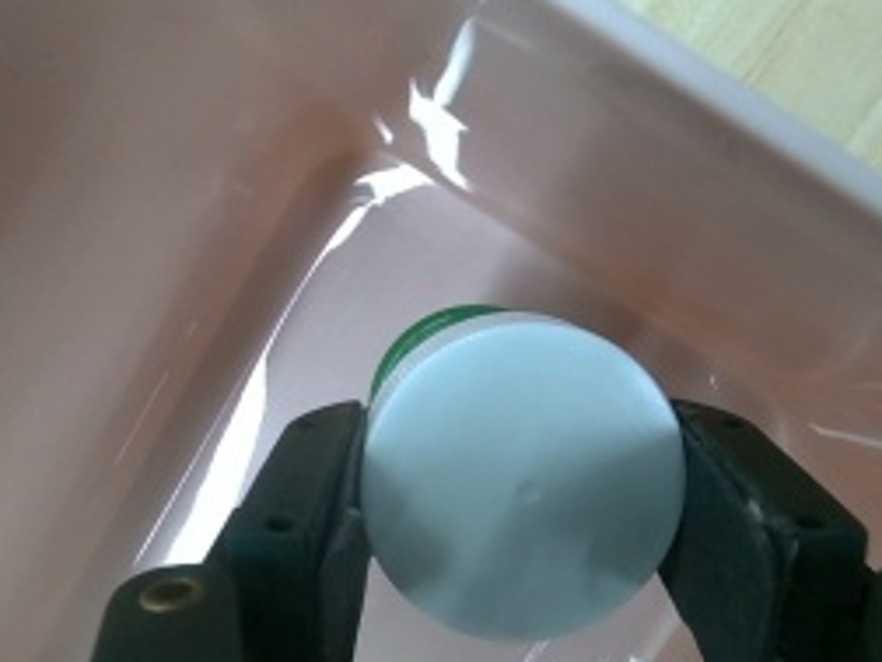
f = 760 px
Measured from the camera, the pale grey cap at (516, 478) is 8.3 cm away.
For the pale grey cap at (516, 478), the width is 3.7 cm.
